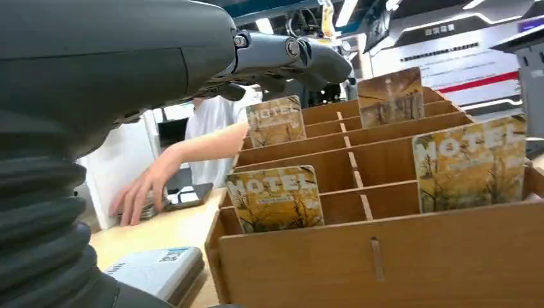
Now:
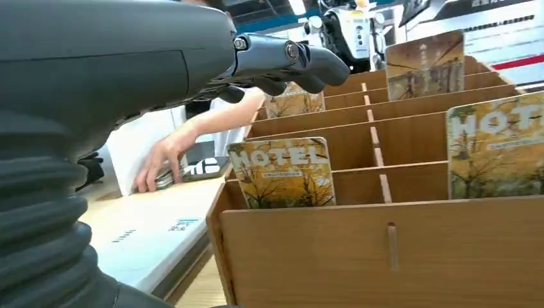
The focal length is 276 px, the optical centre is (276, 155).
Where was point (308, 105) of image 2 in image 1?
[290, 134]
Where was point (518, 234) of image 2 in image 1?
[477, 239]
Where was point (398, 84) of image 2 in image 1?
[369, 113]
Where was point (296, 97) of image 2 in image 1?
[278, 127]
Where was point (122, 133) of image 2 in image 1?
[101, 165]
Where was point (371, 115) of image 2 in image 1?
[348, 141]
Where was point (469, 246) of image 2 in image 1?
[441, 253]
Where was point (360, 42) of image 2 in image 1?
hidden
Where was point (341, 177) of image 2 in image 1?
[327, 199]
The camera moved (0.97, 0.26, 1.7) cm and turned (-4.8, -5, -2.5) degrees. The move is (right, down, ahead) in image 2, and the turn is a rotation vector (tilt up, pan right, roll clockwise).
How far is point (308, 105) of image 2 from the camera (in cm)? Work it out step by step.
In image 1: (290, 134)
Lens distortion: small
Corrected for the turn = (290, 134) rotated by (4.8, 5, 2.5) degrees = (316, 111)
Parallax in x = 316 - 308 = 8 px, too small to triangulate
Estimated depth ~ 25.3 cm
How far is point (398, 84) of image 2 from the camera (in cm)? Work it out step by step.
In image 1: (369, 113)
Lens distortion: small
Corrected for the turn = (369, 113) rotated by (4.8, 5, 2.5) degrees = (401, 92)
Parallax in y = 92 - 84 = 8 px, too small to triangulate
Estimated depth ~ 21.4 cm
